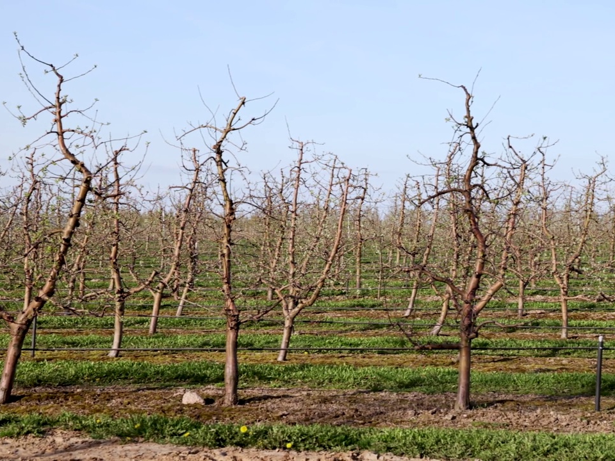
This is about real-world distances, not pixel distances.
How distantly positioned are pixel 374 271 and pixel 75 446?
91.0 feet

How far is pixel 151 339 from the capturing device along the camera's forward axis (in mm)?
17532

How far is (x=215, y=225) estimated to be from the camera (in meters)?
32.3

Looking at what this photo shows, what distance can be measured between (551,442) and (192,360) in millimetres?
8753

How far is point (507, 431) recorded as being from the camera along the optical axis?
8.54 metres

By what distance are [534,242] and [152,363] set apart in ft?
52.4

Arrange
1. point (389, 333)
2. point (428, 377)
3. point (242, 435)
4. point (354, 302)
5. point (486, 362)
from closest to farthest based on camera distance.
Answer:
point (242, 435)
point (428, 377)
point (486, 362)
point (389, 333)
point (354, 302)

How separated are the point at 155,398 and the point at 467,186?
5.71m

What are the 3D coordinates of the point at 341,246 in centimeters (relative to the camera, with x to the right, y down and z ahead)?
(80, 37, 1675)

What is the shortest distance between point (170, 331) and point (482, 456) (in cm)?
1305

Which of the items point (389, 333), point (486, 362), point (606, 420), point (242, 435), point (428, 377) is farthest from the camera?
point (389, 333)

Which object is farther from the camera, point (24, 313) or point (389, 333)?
point (389, 333)

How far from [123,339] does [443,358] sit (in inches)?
314

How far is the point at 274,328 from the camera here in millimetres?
20361

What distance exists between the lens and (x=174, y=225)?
849 inches

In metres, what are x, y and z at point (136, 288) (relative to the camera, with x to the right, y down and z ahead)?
(-3.39, 1.15, 14.21)

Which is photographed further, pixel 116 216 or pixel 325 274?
pixel 325 274

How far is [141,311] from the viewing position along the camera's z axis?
943 inches

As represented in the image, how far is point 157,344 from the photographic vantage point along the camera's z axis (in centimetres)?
1674

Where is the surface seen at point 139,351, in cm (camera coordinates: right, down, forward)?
(-390, 282, 1660)

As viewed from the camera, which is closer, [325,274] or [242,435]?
[242,435]

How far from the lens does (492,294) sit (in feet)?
33.0

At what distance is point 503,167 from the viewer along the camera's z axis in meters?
9.56
